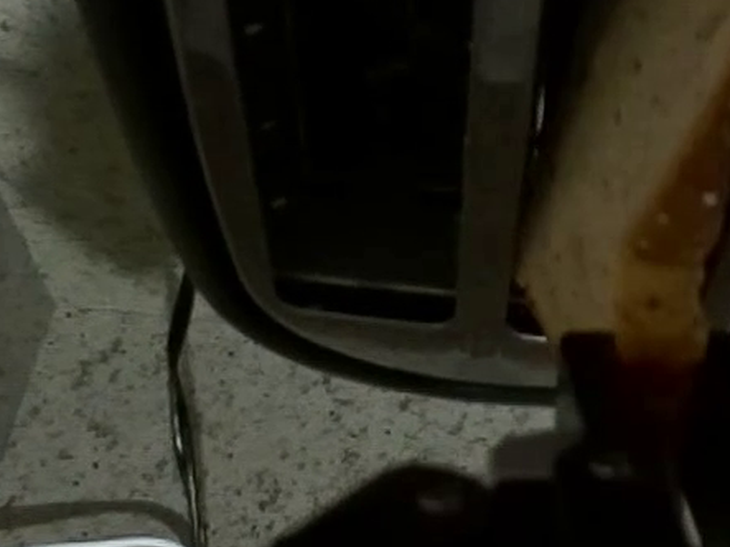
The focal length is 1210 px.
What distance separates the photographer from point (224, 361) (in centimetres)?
67.2

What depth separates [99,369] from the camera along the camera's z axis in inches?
26.71

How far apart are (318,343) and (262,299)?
0.071ft

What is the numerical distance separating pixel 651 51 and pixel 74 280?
1.858 feet

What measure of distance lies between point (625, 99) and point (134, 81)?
105mm

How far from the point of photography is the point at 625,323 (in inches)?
6.24

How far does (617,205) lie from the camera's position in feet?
0.535

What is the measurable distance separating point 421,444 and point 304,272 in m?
0.367

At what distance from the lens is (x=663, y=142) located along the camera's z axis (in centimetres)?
15.5

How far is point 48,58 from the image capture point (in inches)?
20.94

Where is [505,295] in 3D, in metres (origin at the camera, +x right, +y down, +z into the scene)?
(0.031, 0.005, 0.265)

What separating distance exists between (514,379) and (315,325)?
1.97 inches

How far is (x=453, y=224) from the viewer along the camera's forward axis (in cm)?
26.2

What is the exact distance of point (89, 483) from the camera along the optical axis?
0.637 meters

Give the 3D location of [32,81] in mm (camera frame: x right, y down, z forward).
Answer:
(-148, -86, 547)

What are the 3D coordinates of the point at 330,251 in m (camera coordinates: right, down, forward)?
(-0.008, -0.005, 0.277)

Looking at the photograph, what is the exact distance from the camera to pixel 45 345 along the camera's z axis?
690 mm
